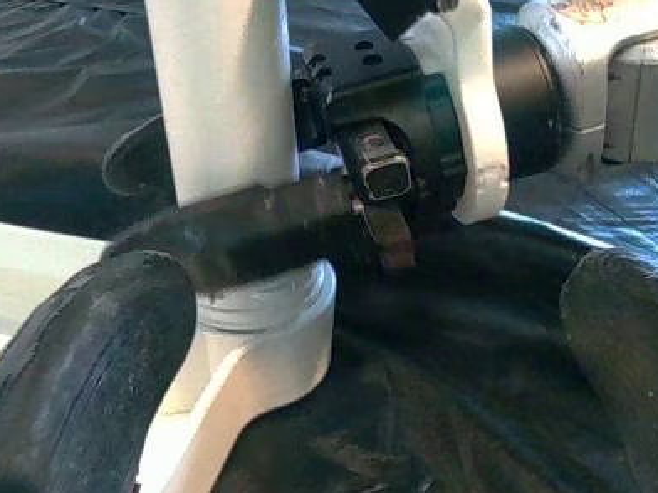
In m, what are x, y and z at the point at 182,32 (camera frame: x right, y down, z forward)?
(-0.039, -0.056, 0.176)

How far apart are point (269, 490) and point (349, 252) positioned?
72 mm

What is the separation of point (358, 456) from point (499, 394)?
49 millimetres

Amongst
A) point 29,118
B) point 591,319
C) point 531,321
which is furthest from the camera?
point 29,118

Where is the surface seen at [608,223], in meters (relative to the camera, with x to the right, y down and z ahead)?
(0.122, -0.010, 0.297)

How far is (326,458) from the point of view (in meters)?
0.202

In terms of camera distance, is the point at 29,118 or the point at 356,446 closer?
the point at 356,446

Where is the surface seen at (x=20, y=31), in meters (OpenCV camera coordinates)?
(-0.245, -0.172, 0.529)

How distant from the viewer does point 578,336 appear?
102 mm

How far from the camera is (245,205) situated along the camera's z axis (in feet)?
0.610

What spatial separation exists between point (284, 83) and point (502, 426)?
121 mm

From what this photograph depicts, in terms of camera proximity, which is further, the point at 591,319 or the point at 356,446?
the point at 356,446

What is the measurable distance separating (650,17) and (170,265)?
0.167 metres

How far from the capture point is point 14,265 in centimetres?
24.3

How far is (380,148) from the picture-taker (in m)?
0.179

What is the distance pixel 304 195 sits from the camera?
0.185m

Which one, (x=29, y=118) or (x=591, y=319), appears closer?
(x=591, y=319)

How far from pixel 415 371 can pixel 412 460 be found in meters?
0.034

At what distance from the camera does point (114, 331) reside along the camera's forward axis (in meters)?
0.077

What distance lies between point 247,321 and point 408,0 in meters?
0.103

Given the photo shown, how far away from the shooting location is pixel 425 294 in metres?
0.252

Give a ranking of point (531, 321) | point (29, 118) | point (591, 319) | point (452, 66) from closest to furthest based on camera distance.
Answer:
point (591, 319) → point (452, 66) → point (531, 321) → point (29, 118)

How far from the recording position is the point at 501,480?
0.194m
